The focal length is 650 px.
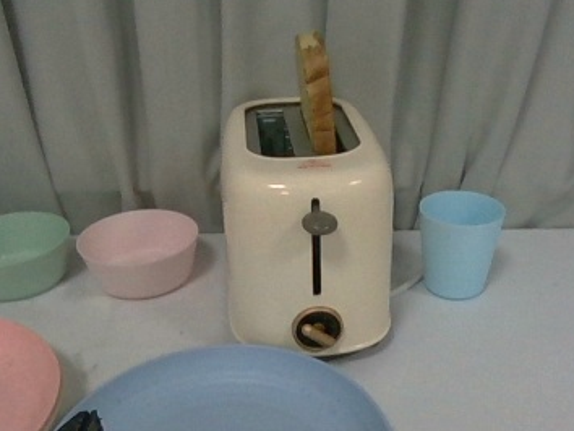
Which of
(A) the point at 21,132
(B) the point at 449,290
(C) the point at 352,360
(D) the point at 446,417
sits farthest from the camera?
(A) the point at 21,132

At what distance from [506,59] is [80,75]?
40.5 centimetres

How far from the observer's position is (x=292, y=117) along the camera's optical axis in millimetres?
586

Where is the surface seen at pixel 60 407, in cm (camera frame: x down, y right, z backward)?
(14.7, -17.3, -48.1)

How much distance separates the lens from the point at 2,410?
467 mm

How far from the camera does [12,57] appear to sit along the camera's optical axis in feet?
2.041

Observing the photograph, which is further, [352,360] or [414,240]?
[414,240]

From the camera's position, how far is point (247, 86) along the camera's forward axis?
628 millimetres

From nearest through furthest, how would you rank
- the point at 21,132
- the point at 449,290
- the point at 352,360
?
the point at 352,360 < the point at 449,290 < the point at 21,132

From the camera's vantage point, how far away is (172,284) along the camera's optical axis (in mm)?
624

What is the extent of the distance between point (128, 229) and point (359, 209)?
0.302 m

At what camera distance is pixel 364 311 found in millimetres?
500

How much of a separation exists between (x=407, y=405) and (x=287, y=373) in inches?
3.66

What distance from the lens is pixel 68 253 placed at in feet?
2.300

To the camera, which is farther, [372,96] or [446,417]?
[372,96]

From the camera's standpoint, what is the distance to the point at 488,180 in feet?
2.226

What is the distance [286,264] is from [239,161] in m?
0.086

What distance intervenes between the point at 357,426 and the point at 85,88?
0.418 m

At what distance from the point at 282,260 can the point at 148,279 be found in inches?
7.30

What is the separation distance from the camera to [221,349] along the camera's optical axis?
497 mm

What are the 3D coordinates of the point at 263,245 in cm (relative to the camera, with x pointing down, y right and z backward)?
(2.3, -1.7, -47.2)

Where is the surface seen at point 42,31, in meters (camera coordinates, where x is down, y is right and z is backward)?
(-0.170, -0.226, -0.611)

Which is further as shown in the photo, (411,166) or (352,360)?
(411,166)
